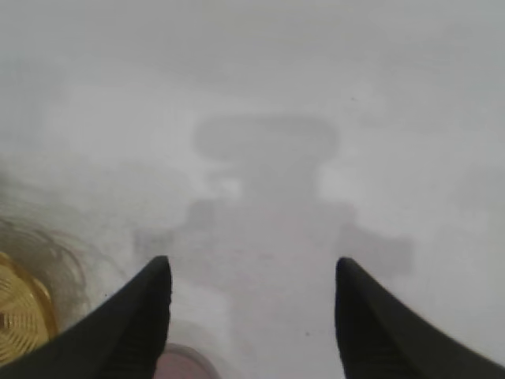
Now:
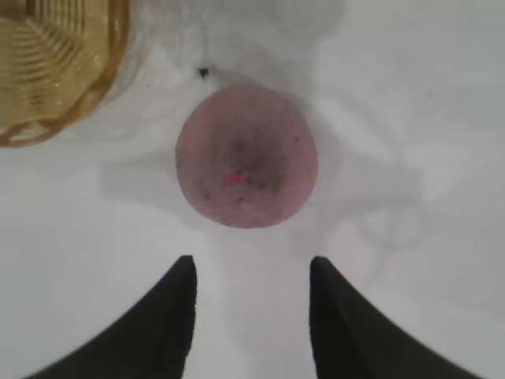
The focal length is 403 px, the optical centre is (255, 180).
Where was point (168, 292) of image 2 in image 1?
on the gripper
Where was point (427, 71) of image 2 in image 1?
[299, 316]
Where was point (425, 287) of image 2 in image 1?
out of view
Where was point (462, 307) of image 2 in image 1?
out of view
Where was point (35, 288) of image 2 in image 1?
out of view
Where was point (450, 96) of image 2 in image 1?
[324, 333]
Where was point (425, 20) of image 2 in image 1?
[288, 281]
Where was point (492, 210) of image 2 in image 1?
out of view
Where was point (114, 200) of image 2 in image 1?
out of view
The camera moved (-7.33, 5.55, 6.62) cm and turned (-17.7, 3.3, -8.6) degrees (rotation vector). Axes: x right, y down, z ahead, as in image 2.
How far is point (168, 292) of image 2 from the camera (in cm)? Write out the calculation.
In image 1: it moves with the camera, so can't triangulate
Depth by eye ≈ 9.7 cm
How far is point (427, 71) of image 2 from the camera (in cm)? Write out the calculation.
In image 1: (299, 316)
Lens distortion: small
Corrected for the turn = (299, 316) rotated by (17.7, -3.3, 8.6) degrees = (263, 190)
Shift in x = 263 - 427 = -164 px
Pixels from centre = 263 - 255 = 8 px
Depth = (focal length * move right - pixels from centre * move ahead) / shift = (403 * (-7.33) - 8 * 6.62) / (-164) = (-2953.99 - 52.96) / (-164) = -3006.95 / (-164) = 18.3 cm
